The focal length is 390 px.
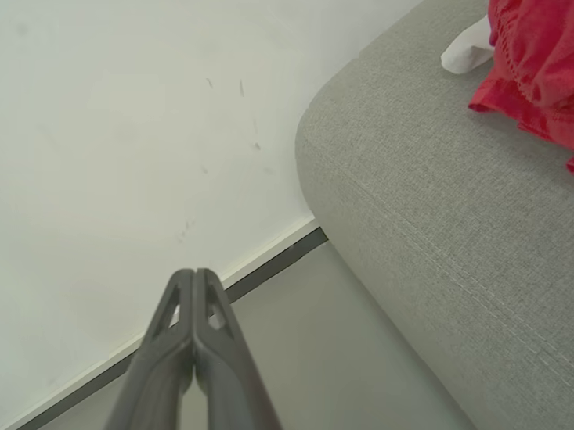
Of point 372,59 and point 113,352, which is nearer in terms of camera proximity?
point 372,59

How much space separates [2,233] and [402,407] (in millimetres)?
689

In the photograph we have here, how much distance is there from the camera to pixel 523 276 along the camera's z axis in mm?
223

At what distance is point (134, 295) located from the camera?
0.724m

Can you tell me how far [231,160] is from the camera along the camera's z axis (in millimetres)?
647

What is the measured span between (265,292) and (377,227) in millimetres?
494

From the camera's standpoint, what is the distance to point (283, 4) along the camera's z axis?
56.0 cm

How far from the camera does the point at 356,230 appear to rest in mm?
374

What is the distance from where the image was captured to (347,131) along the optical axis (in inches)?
15.50

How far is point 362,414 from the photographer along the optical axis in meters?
0.540

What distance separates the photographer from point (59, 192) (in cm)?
58.1

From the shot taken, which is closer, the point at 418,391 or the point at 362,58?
the point at 362,58

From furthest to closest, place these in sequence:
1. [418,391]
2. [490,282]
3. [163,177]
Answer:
[163,177] > [418,391] > [490,282]

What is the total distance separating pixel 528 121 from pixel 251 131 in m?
0.437

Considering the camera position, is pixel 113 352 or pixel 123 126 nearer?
pixel 123 126

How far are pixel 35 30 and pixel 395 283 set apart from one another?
1.738 ft

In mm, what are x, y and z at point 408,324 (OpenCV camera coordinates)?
(98, 90, 329)

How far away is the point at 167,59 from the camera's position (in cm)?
54.5

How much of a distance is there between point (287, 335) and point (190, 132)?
39.4 centimetres

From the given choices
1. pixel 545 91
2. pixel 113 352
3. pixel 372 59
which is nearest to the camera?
pixel 545 91

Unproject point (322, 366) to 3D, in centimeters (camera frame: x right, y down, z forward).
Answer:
(5.8, 24.7, 62.3)

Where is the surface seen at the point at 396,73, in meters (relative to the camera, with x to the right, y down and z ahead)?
(0.095, -0.126, 0.393)

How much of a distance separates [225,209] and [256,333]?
0.829ft
